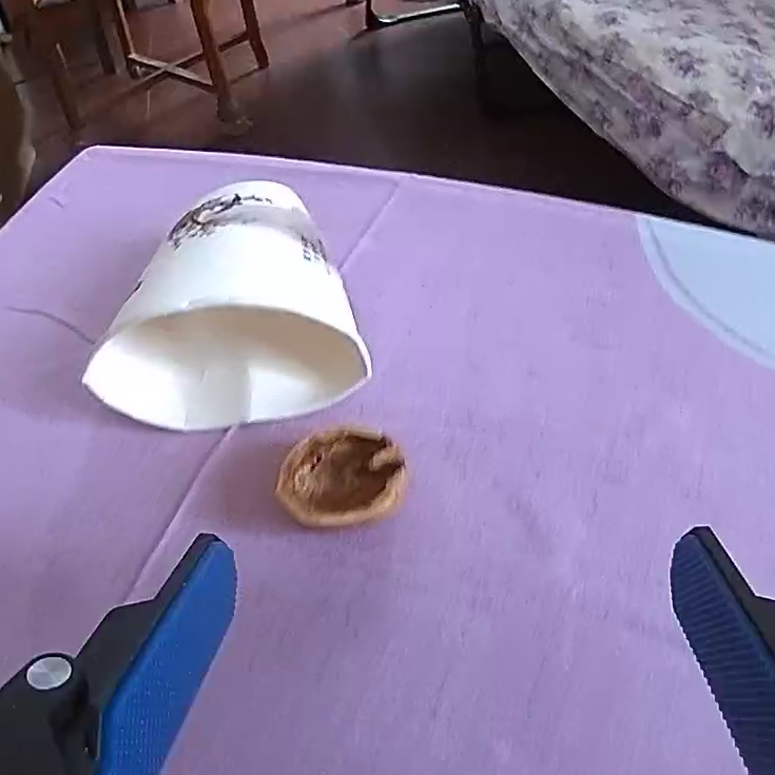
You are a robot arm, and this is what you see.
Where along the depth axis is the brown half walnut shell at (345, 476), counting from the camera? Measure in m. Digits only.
0.171
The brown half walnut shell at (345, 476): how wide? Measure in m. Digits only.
0.035
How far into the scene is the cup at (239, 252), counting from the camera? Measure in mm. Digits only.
187
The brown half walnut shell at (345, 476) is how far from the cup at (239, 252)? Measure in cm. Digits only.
7.5
